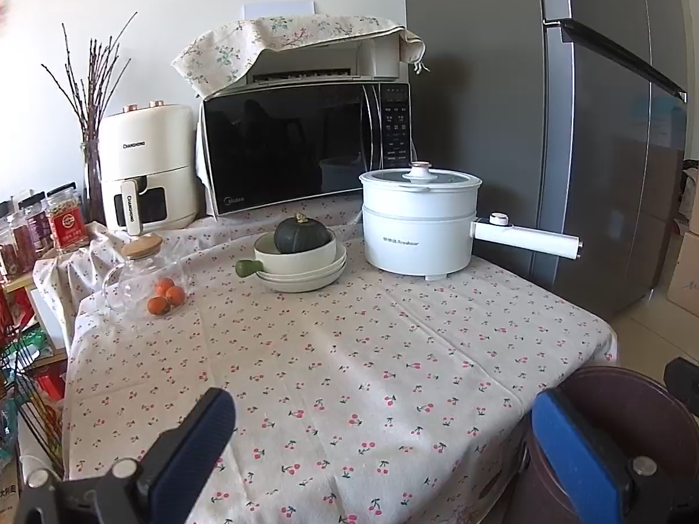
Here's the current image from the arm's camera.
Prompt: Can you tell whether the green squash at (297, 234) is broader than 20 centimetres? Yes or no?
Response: No.

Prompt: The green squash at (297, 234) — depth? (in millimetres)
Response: 597 millimetres.

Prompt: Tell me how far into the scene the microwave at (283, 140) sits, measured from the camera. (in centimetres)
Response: 64.6 centimetres.

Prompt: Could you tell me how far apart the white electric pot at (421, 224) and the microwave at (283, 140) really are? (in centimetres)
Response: 32.7 centimetres.

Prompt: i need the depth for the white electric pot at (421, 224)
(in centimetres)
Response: 59.5 centimetres.

